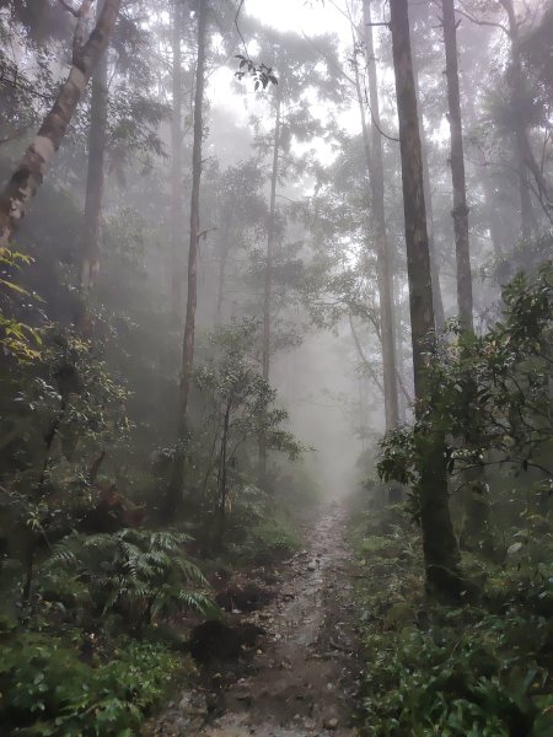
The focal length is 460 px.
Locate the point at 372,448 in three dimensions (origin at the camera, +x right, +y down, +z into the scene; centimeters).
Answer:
(598, 499, 2855)

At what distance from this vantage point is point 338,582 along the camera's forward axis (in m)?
8.42

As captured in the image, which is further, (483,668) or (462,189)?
(462,189)

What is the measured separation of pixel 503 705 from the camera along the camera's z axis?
3.36 m

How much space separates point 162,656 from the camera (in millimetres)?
5086

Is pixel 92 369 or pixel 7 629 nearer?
pixel 7 629

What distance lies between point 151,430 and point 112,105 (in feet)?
30.8

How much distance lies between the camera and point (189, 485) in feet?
37.7

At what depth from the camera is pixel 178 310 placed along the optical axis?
22.4 m

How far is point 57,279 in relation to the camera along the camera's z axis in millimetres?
14117

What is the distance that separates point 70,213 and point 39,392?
12.3m

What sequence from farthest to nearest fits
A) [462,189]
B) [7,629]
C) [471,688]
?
[462,189] → [7,629] → [471,688]

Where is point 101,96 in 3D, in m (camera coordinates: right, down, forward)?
(-4.63, -7.20, 12.19)

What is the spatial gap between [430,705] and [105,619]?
3.70 m

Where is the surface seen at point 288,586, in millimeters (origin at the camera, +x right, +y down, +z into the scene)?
(207, 3875, 8188)

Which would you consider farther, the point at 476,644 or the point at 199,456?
the point at 199,456

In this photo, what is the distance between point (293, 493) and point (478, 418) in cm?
1599

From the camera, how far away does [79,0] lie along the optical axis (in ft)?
57.8

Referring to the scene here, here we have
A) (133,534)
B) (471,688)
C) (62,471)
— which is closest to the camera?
(471,688)

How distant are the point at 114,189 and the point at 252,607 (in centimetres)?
2701

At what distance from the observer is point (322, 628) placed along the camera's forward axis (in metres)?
6.48

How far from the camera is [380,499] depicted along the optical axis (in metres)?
16.7

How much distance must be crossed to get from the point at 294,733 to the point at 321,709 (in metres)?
0.45
